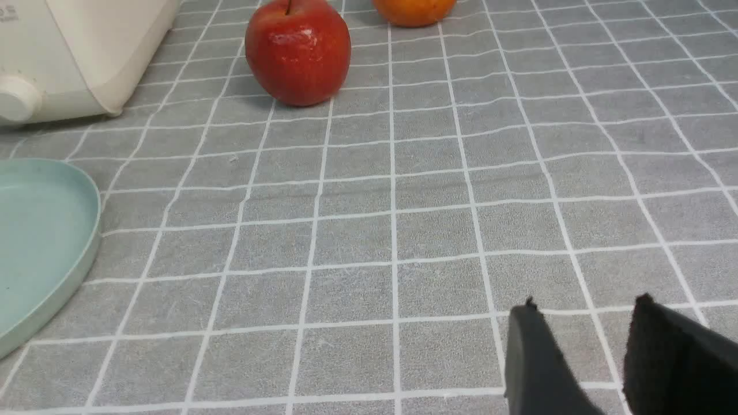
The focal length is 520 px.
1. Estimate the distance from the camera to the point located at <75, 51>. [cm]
37.0 cm
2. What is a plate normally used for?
Serving food
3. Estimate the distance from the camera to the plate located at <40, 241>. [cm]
33.3 cm
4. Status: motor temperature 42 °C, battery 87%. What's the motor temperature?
The motor temperature is 42 °C.
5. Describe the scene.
A grey cloth with a white grid pattern covers a flat surface. A red apple and part of an orange fruit sit at the far side, with a cream-coloured object and a pale green plate at the left. Dark gripper fingers show at the bottom right.
